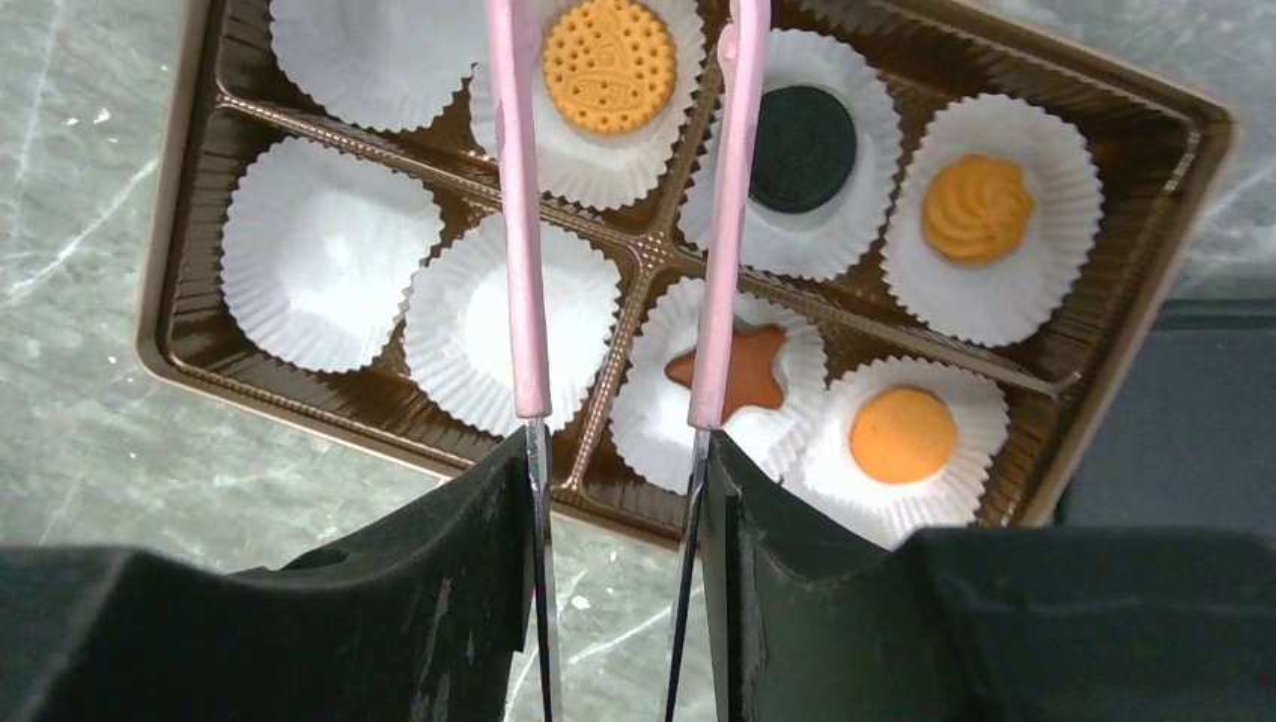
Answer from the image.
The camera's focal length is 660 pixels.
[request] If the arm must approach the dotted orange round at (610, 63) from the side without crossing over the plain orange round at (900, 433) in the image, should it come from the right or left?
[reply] left
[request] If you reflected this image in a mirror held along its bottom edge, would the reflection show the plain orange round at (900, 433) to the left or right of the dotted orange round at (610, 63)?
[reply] right
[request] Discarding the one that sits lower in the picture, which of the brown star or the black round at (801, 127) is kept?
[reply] the black round
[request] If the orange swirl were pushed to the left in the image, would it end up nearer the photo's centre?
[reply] yes
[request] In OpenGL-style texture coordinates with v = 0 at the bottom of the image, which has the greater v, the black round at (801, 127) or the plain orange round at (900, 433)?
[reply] the black round
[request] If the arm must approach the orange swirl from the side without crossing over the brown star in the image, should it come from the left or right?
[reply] right
